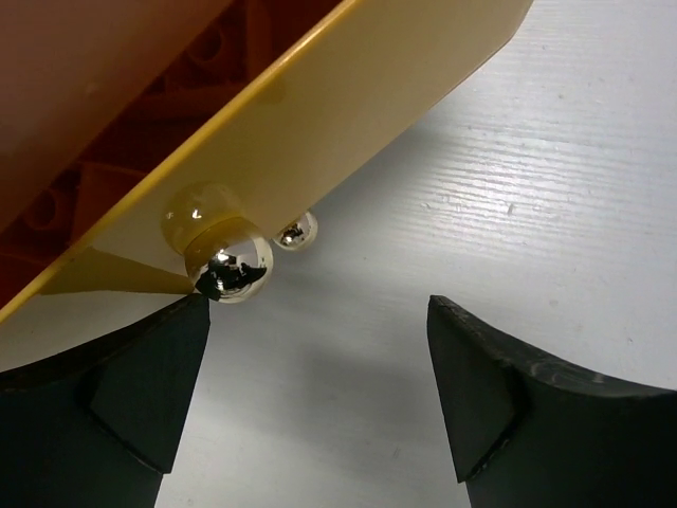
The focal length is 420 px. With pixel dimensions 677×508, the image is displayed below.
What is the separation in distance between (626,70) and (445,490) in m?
0.24

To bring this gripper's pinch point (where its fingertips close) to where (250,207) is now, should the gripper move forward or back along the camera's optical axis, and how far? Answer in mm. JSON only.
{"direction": "back", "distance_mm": 28}

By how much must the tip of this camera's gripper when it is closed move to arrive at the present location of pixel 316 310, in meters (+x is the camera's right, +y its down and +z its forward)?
(-0.003, 0.015, 0.099)

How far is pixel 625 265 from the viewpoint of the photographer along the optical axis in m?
0.21

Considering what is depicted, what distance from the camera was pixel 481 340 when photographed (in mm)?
99

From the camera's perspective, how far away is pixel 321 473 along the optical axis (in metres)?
0.25

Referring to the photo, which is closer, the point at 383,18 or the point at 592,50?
the point at 383,18

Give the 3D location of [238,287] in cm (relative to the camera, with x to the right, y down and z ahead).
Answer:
(-2.5, 0.8, 11.1)

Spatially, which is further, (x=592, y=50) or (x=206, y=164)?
(x=592, y=50)

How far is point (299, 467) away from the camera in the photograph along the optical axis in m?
0.25

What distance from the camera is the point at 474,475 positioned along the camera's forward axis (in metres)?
0.10

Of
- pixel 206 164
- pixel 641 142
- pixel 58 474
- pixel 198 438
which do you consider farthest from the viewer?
pixel 198 438

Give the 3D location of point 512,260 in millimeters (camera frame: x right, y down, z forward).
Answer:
(98, 2, 224)

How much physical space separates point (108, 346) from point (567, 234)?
0.22 metres

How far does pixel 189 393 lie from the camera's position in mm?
132

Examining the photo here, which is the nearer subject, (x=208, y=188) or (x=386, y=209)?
(x=208, y=188)

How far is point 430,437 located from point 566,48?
0.734ft

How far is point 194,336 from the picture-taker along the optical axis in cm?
13.6

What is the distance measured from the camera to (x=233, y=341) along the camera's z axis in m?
0.26

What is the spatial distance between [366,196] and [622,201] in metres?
0.13

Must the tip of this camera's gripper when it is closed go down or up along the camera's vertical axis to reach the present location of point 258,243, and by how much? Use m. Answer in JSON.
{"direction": "up", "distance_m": 0.021}

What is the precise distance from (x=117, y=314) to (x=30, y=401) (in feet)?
0.21

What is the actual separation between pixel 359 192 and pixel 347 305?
0.07 metres

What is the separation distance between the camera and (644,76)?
208 millimetres

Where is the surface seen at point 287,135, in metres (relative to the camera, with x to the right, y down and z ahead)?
(-0.011, -0.031, 0.104)

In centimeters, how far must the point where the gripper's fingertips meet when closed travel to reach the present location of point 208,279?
5.0

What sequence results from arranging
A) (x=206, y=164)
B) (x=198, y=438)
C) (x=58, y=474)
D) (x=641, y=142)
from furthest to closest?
(x=198, y=438), (x=641, y=142), (x=206, y=164), (x=58, y=474)
